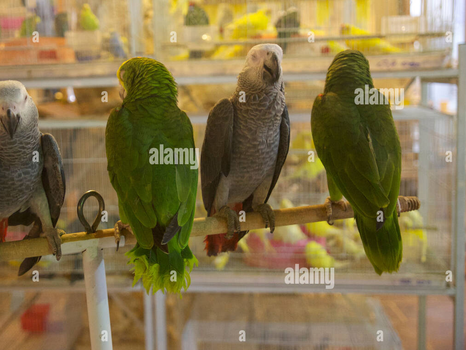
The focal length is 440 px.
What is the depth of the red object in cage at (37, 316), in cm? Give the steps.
Endpoints: (35, 303), (35, 333)
Actual size ≈ 14.5 cm
Size in the image = 333 − 303 = 30 px
Distance from the camera = focal length × actual size / size in the image = 440 × 14.5 / 30 = 212.7 cm
